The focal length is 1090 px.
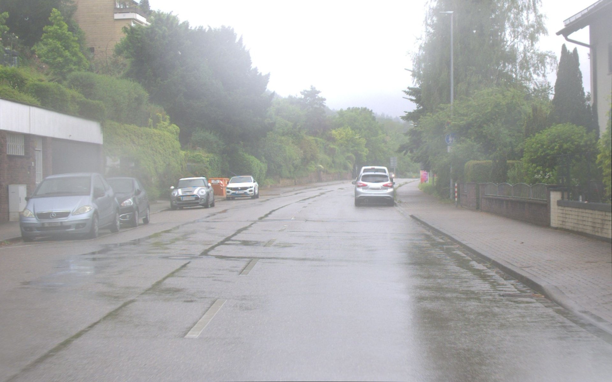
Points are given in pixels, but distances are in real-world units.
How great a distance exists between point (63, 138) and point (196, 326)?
29.3 metres

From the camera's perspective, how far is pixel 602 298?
42.7ft

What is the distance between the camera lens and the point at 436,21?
62.6 meters

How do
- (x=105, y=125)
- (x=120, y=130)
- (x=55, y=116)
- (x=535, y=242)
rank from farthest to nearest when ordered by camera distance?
(x=120, y=130)
(x=105, y=125)
(x=55, y=116)
(x=535, y=242)

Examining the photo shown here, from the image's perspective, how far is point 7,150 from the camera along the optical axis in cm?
3284

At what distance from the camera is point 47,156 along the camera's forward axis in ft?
123

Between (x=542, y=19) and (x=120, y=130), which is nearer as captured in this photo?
(x=120, y=130)

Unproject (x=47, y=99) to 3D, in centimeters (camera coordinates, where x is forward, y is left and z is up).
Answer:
(4076, 957, 327)

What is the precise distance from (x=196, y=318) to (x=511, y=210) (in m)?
23.6

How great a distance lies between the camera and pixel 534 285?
15022 millimetres

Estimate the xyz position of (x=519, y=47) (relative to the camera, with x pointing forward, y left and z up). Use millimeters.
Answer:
(60874, -11991, 7738)

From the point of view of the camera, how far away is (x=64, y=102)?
41.7 metres

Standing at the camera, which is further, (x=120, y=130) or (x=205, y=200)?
(x=120, y=130)

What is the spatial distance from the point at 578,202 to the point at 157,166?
1690 inches

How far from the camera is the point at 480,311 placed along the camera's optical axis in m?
12.2

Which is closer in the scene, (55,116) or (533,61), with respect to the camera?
(55,116)

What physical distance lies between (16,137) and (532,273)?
72.7 ft

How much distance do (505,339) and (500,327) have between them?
1.01 meters

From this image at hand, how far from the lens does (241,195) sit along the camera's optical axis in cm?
6738

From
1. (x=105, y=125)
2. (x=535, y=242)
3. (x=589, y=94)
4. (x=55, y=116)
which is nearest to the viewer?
(x=535, y=242)

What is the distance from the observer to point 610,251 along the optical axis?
62.7 feet

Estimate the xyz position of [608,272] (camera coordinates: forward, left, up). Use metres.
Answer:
(15.80, -4.41, -1.23)

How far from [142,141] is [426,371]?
175 feet
